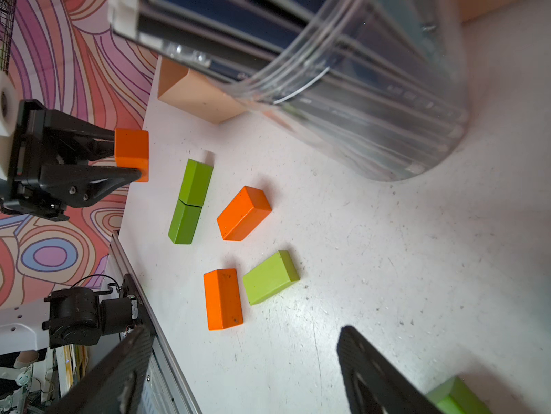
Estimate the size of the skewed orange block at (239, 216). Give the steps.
True span: about 6.7 cm
Opposite edges: (221, 235), (263, 193)
Apparent span = sqrt((263 - 221)^2 + (235 - 193)^2) = 59 px
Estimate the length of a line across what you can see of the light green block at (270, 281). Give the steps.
True span: about 3.1 cm
Opposite edges: (260, 264), (278, 292)
Apparent span = sqrt((278 - 260)^2 + (292 - 264)^2) = 33 px
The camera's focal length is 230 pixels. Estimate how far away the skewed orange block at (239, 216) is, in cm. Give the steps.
Distance = focal length * true span / apparent span = 230 * 6.7 / 59 = 26.1 cm
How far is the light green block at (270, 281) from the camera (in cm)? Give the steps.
Distance = focal length * true span / apparent span = 230 * 3.1 / 33 = 21.6 cm
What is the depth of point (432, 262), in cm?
15.2
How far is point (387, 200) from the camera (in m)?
0.176
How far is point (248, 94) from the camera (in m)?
0.085
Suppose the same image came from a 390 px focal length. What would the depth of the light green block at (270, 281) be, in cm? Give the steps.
Distance = focal length * true span / apparent span = 390 * 3.1 / 33 = 36.6 cm
